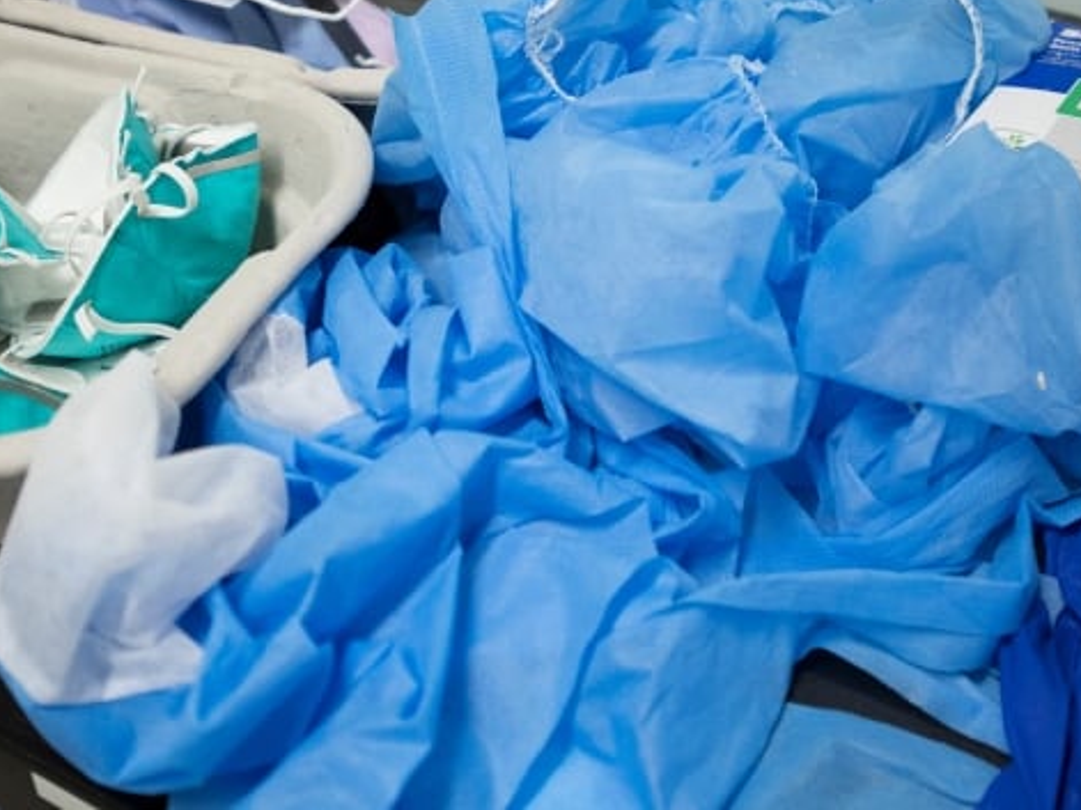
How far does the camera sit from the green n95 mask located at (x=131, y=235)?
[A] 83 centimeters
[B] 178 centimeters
[A]
